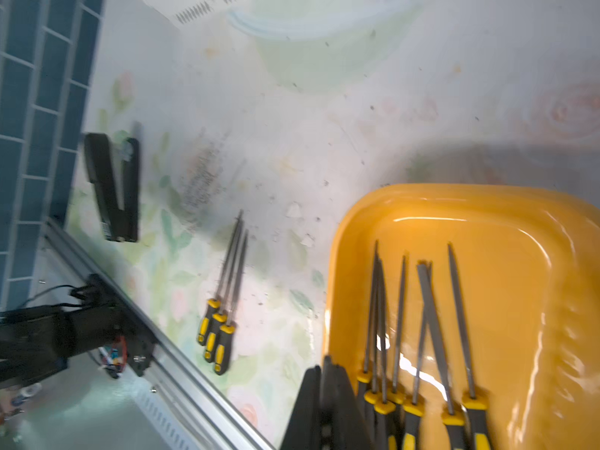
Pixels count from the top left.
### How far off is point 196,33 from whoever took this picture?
I'd estimate 0.355m.

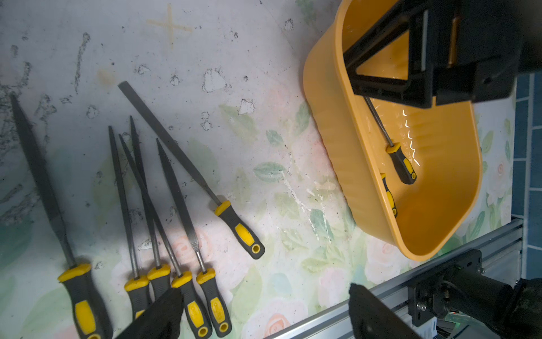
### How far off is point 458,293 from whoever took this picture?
I'd estimate 0.286m.

